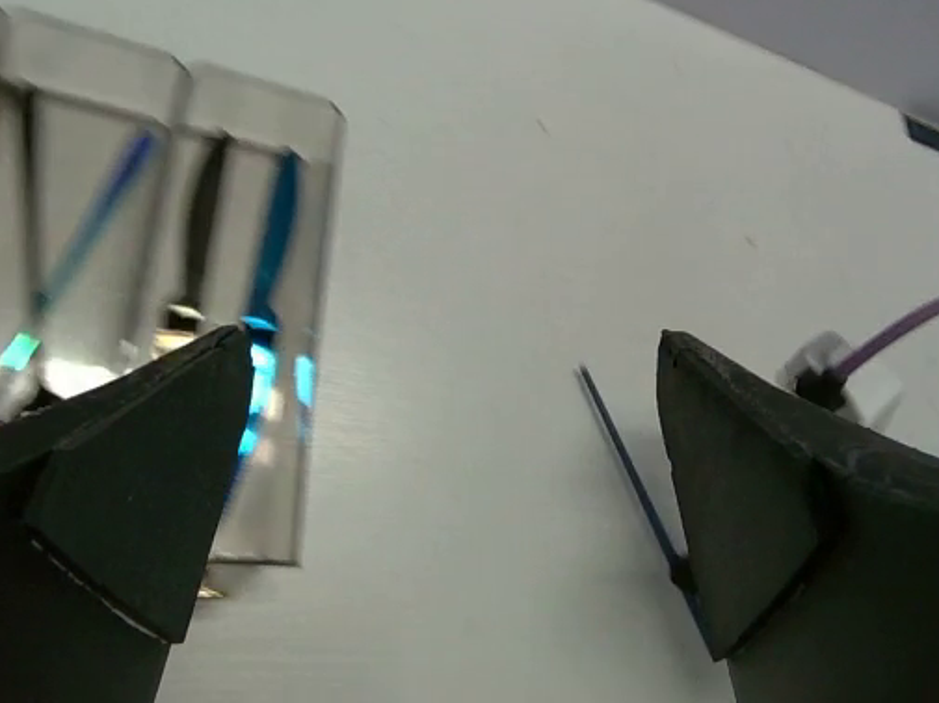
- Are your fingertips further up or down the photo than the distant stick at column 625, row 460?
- up
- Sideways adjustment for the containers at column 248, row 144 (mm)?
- left by 126mm
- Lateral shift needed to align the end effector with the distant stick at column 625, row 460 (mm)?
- right by 99mm
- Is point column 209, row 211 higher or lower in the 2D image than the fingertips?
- higher
